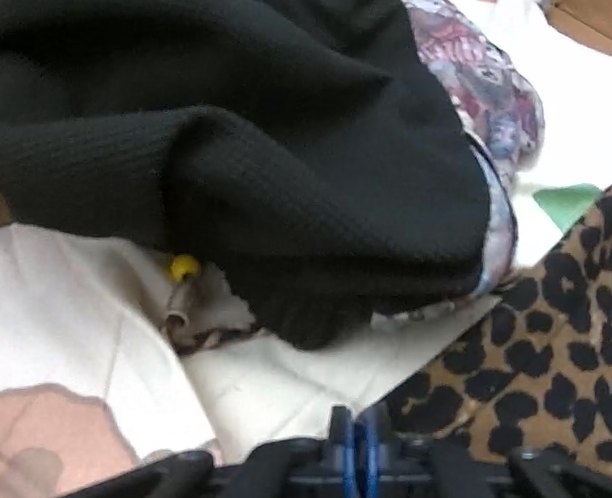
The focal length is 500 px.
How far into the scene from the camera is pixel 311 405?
0.16 meters

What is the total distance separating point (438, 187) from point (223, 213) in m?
0.08

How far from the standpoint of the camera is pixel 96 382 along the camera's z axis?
0.15 meters

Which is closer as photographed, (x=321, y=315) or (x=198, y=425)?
(x=198, y=425)

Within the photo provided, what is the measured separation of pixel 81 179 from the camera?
0.394 feet

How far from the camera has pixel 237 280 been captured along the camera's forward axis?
0.554ft

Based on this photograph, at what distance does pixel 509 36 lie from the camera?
336mm

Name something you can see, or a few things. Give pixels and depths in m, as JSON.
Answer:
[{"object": "bed", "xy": [54, 296], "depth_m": 0.168}]

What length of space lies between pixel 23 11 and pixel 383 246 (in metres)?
0.14

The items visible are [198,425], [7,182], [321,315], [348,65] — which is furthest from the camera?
[348,65]

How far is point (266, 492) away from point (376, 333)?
11.4 cm

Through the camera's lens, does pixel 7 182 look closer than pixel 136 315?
Yes

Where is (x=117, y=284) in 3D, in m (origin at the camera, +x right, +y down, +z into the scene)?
(-0.067, 0.011, 0.168)

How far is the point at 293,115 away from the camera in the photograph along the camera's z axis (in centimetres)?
17.2

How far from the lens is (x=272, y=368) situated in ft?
0.56

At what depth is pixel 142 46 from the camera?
0.476ft

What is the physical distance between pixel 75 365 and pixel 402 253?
0.11 m

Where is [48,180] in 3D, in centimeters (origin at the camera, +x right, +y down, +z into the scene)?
(-6.9, -1.9, 12.0)
